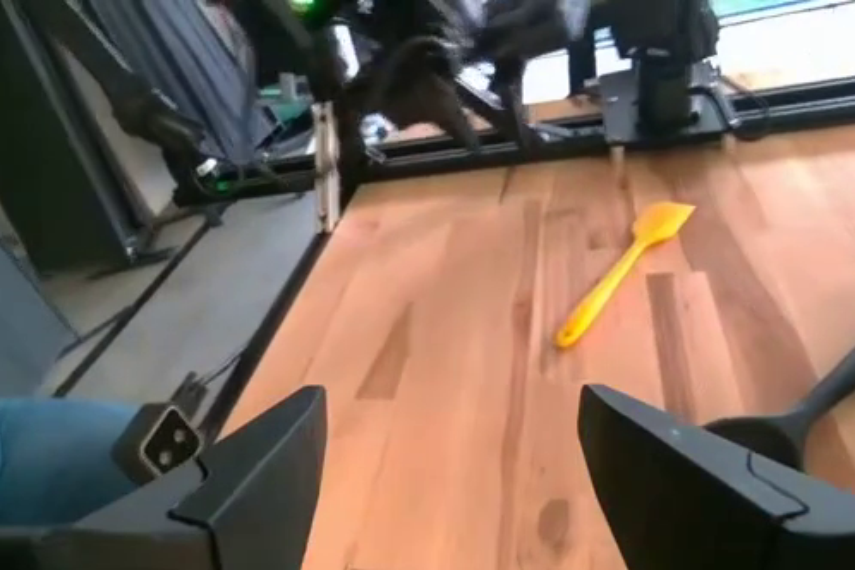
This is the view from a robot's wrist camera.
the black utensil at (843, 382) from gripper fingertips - 12.3 inches.
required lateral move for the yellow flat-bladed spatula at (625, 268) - Right.
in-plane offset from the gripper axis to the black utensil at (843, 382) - Right by 9.3 inches; down by 3.6 inches.
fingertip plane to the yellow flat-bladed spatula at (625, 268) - 13.4 inches.
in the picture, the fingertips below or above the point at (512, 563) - Above.
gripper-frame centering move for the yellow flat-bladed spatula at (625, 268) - Right by 6.5 inches; down by 2.9 inches.
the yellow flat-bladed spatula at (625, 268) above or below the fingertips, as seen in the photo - Above.
